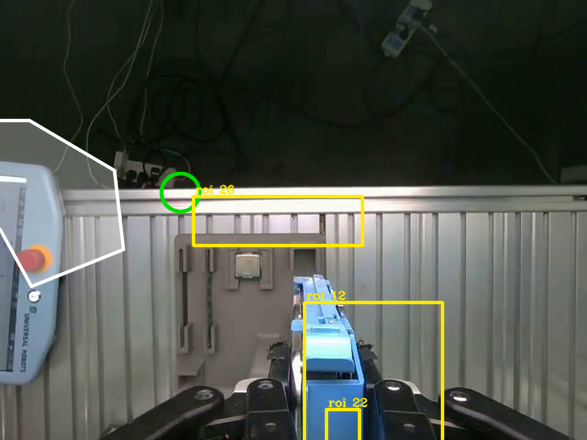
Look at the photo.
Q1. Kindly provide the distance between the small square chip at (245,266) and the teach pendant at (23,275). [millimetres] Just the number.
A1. 291

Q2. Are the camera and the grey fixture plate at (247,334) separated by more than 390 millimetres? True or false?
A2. True

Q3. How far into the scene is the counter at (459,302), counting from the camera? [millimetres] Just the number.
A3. 511

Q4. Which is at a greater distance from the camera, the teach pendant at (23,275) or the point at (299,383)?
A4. teach pendant at (23,275)

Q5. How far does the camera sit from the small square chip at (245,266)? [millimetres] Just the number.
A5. 488

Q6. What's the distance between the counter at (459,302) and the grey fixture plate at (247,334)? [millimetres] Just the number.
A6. 301

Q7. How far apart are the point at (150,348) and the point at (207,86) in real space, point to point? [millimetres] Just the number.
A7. 1054

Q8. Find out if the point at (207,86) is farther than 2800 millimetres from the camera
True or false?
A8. False

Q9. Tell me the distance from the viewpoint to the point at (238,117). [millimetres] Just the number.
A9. 1314

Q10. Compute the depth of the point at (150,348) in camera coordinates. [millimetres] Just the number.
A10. 511

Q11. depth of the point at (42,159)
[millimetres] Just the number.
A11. 1332

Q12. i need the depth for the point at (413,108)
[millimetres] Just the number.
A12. 1319

